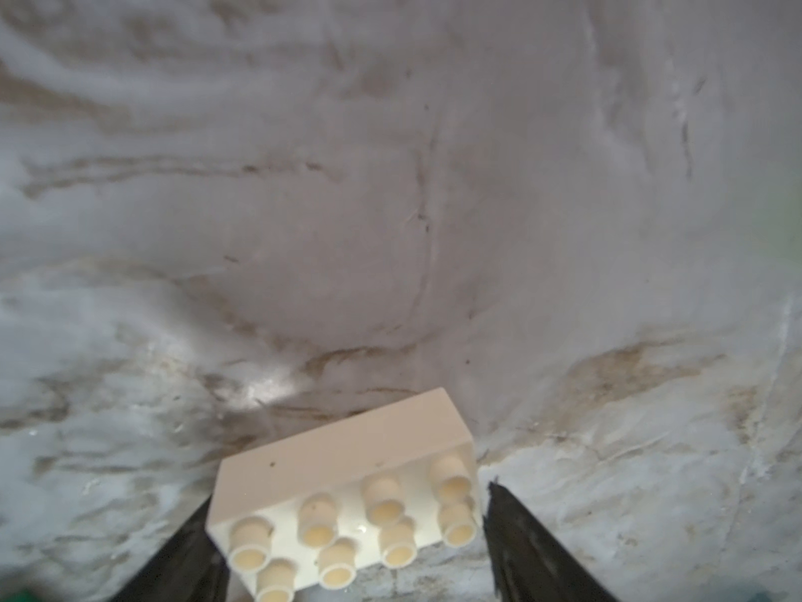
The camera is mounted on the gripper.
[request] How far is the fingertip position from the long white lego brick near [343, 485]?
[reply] About 2.8 centimeters
